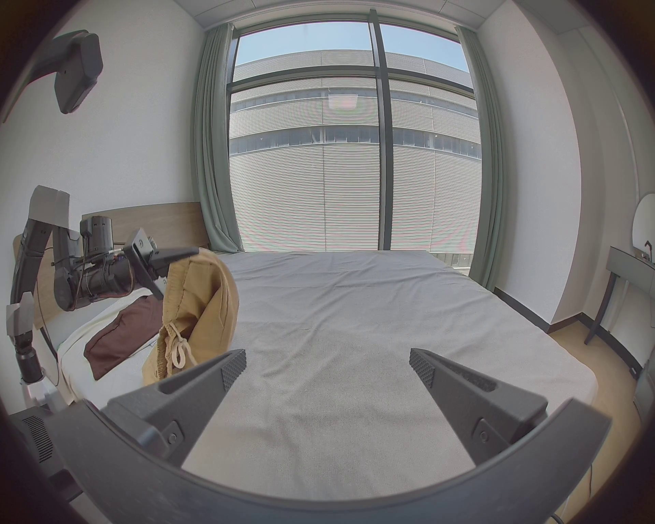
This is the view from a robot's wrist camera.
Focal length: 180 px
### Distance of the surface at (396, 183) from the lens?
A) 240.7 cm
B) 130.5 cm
B)

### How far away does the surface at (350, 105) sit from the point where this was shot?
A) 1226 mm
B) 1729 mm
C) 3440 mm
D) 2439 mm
A)

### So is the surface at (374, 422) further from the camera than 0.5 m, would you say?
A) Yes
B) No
B)

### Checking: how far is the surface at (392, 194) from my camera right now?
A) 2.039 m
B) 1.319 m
B)

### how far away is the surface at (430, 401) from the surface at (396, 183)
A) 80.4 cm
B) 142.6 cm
B)

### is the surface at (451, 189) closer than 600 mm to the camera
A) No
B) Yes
A)

